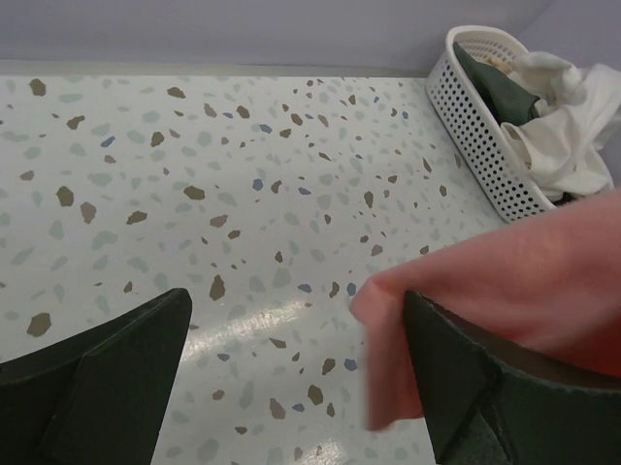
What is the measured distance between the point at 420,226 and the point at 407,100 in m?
0.227

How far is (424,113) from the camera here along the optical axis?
61.4 cm

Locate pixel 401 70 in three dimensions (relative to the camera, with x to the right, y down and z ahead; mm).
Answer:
(142, -279, 633)

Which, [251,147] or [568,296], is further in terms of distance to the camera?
[251,147]

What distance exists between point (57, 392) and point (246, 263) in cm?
31.3

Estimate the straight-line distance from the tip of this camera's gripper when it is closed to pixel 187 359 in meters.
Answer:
0.220

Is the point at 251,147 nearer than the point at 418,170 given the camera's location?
Yes

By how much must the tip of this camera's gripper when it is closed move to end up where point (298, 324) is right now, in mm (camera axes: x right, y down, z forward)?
(-10, 65, 232)

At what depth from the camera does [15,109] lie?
342mm

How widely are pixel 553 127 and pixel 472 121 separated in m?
0.111

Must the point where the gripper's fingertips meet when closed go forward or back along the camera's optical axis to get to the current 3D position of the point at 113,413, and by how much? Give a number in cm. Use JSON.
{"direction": "back", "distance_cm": 5.8}

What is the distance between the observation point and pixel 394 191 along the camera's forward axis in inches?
20.22

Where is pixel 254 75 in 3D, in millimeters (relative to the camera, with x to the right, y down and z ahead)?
(-80, -207, 486)

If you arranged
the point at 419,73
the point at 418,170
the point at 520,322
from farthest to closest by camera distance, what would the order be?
1. the point at 419,73
2. the point at 418,170
3. the point at 520,322

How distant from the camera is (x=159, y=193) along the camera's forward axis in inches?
14.61

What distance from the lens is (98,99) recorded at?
1.249ft

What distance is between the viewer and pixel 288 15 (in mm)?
456

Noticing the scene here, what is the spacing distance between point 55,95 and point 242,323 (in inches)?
11.25

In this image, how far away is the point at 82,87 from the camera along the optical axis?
14.90 inches

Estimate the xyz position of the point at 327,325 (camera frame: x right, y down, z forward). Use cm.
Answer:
(1.1, 9.3, 39.4)

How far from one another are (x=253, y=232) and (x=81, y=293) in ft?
0.541

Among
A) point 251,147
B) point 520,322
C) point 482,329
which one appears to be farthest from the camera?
point 251,147

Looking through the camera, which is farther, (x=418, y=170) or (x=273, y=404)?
(x=418, y=170)

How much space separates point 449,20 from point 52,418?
27.22 inches

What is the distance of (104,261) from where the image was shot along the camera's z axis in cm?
32.6

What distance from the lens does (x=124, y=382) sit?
96 mm

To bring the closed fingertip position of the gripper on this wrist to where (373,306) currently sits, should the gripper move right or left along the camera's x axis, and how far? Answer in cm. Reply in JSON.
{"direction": "right", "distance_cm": 3.0}
